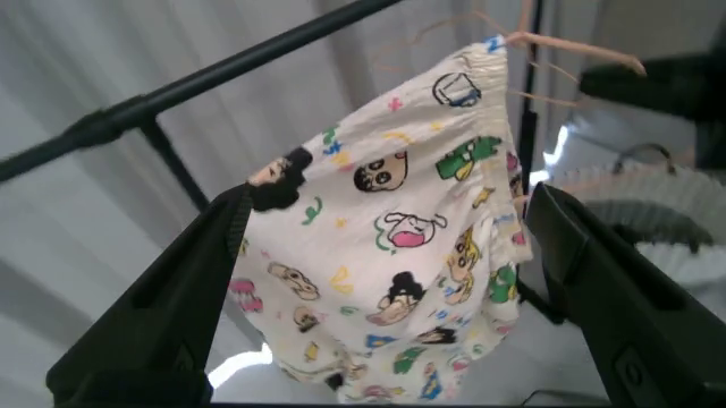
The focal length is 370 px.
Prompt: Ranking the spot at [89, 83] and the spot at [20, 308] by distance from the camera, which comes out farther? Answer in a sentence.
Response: I think the spot at [20, 308].

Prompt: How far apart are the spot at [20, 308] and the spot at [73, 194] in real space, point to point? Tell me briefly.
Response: Around 12.5 inches, point to point.

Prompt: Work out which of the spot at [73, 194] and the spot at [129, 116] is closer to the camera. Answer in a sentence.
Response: The spot at [129, 116] is nearer the lens.

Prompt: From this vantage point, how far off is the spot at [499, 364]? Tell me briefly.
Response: About 45.8 inches from the camera.

